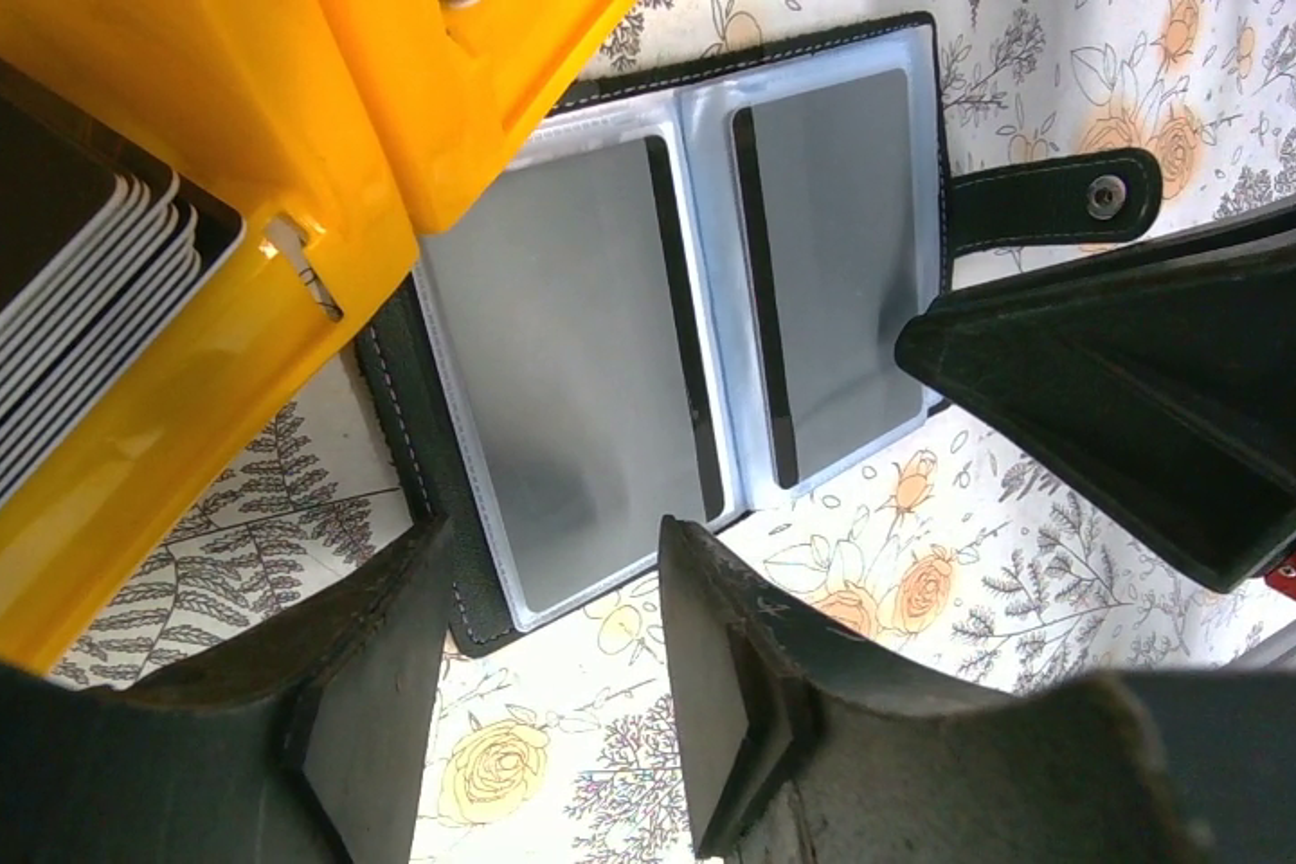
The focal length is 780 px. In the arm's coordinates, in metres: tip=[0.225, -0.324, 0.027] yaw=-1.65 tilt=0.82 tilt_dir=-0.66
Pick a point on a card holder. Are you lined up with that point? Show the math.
Card holder: pixel (627, 360)
Going straight down, the gripper lands at: (537, 524)
Error right in the picture: about 0.019 m
Error up in the picture: about 0.033 m
Picture right, in the arm's axes = (cos(yaw), sin(yaw)) = (cos(-1.65), sin(-1.65)) = (-0.079, -0.997)
Picture up, in the arm's axes = (-sin(yaw), cos(yaw)) = (0.997, -0.079)
Move = error right * picture right + error up * picture up = 0.019 * (-0.079, -0.997) + 0.033 * (0.997, -0.079) = (0.031, -0.022) m
Goal = tip + move = (0.225, -0.324) + (0.031, -0.022) = (0.256, -0.346) m
Distance to move = sqrt(0.031^2 + (-0.022)^2) = 0.038 m
Lined up (within 0.02 m)? 0.038 >= 0.02, so no
